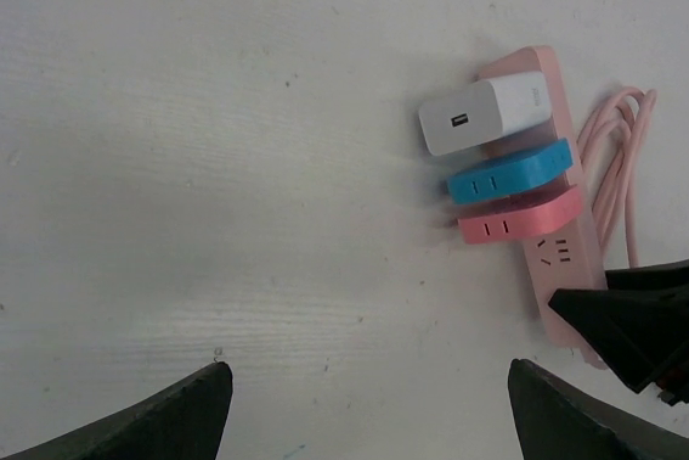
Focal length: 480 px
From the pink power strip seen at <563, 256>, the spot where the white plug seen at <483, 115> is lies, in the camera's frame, 6 cm left, 7 cm up and 6 cm back.
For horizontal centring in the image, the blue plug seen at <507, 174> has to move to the left.
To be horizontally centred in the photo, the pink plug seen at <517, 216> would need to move left.
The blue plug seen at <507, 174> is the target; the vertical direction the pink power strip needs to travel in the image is up.
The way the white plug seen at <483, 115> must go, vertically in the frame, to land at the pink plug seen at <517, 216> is down.
